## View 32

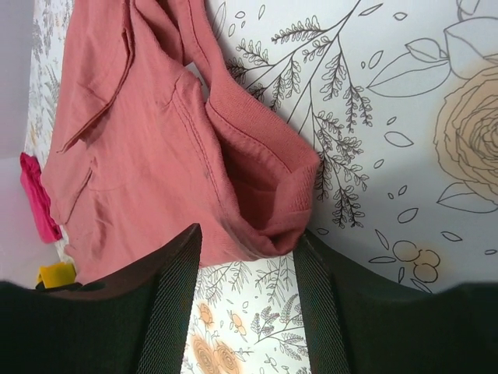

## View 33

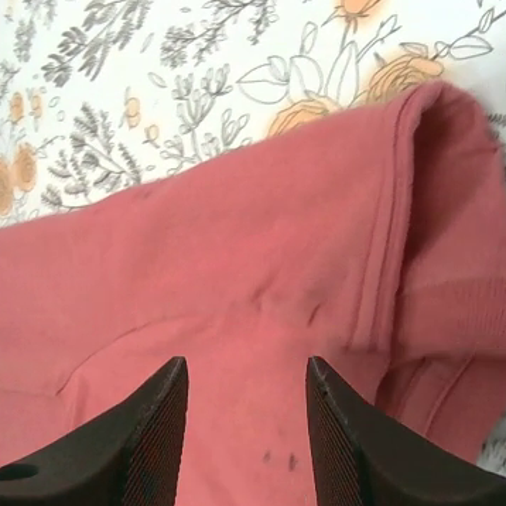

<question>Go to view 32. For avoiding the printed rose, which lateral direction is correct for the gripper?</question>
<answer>left</answer>
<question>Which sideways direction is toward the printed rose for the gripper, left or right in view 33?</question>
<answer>right</answer>
